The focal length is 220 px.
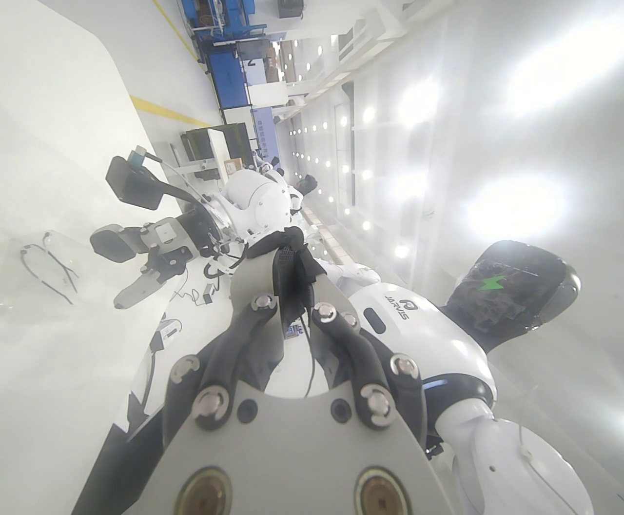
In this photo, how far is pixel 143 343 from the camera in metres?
0.459

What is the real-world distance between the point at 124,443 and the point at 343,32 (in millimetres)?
6944

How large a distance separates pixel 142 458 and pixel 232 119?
6.387 metres

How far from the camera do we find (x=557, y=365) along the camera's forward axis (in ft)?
10.245

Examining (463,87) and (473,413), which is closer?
(473,413)

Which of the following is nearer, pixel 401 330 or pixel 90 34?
pixel 401 330

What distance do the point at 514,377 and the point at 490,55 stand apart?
487.5cm

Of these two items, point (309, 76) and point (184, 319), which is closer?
point (184, 319)

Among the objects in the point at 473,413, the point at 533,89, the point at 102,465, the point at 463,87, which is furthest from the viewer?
the point at 463,87

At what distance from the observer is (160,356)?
1497mm

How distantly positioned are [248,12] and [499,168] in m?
5.300

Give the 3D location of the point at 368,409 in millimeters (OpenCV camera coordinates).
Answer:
(18, 41, 58)

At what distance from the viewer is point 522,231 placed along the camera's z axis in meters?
3.214

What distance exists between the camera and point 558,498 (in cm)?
23.5

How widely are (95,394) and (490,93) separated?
501.1 centimetres

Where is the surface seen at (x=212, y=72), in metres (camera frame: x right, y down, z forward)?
(-1.943, -4.067, 4.844)

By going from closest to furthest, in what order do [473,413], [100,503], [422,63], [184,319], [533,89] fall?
[473,413] < [100,503] < [184,319] < [533,89] < [422,63]

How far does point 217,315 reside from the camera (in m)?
2.787

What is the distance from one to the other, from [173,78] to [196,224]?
12.742ft

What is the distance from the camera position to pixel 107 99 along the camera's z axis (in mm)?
504

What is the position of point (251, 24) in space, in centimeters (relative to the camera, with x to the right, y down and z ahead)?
(-97.2, -461.2, 433.7)

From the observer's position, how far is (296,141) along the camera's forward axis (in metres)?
6.548

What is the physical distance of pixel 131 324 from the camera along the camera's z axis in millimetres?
441
